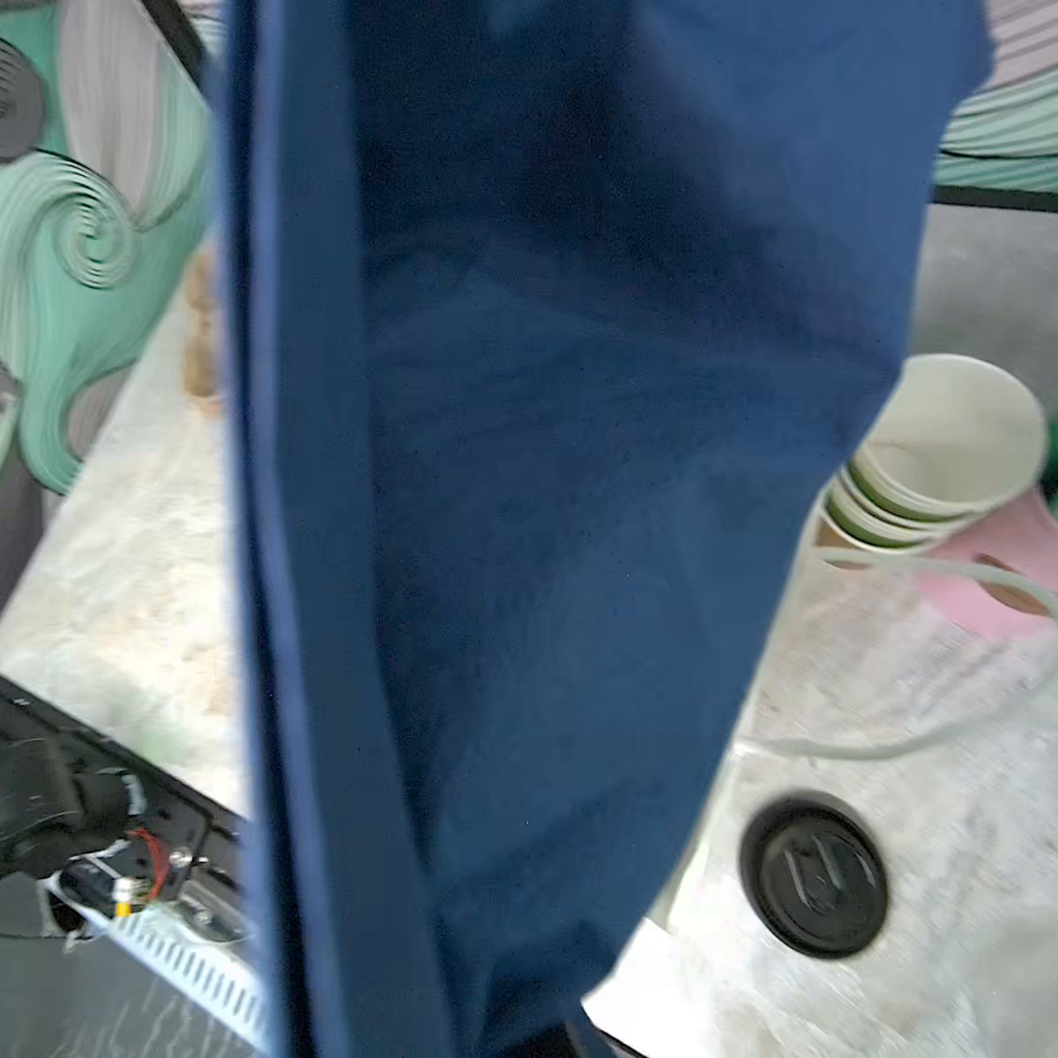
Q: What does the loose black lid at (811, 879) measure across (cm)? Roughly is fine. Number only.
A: 9
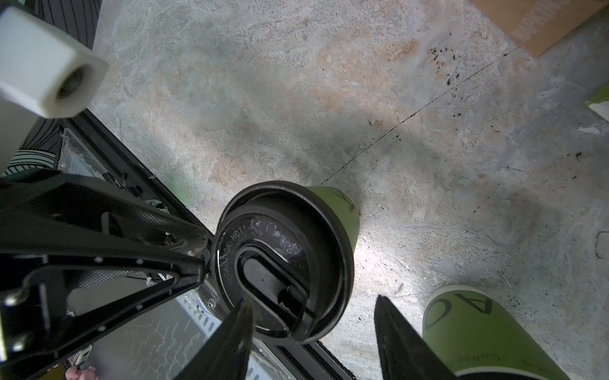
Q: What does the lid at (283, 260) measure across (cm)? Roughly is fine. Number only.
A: 8
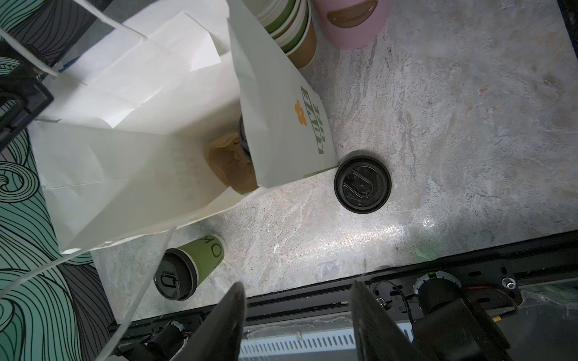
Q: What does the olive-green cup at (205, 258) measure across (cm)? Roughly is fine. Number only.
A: 8
